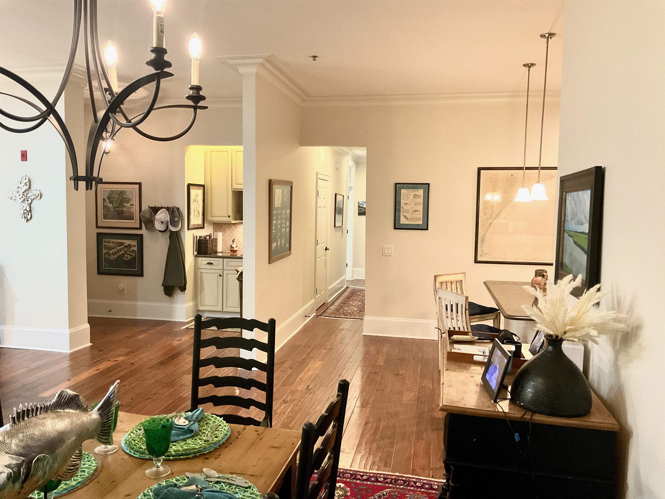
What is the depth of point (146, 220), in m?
7.49
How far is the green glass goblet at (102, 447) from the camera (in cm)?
186.9
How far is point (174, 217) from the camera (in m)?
7.42
